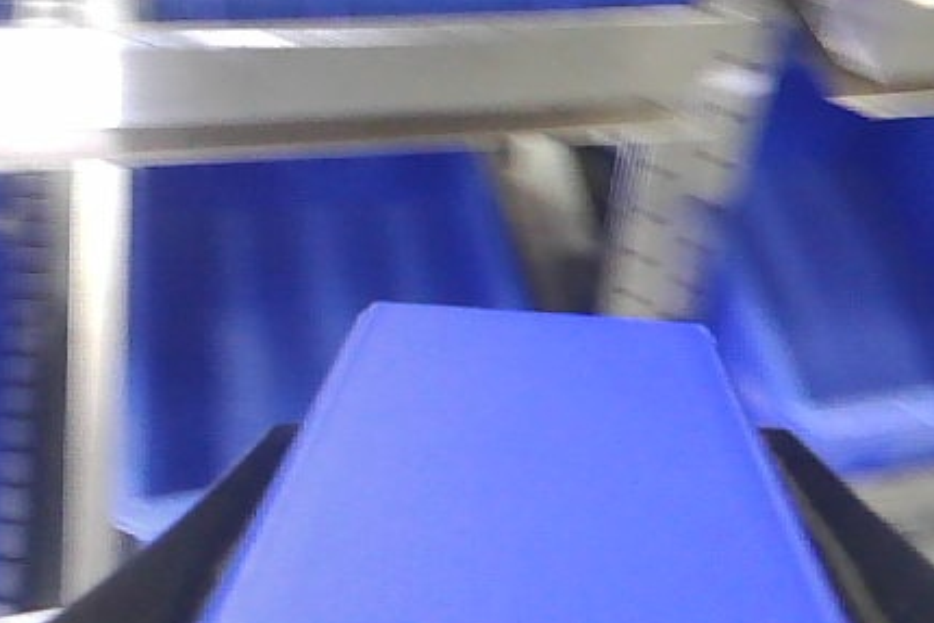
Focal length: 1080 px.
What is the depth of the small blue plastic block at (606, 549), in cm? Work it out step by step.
True size ≈ 4.5 cm
Endpoints: (242, 549), (809, 549)
Size in pixels = 809 - 242 = 567 px
Depth = focal length × true size / size in pixels = 1080 × 4.5 / 567 = 8.6 cm
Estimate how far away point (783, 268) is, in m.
1.205
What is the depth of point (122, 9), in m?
0.629
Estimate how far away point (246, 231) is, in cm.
114.6
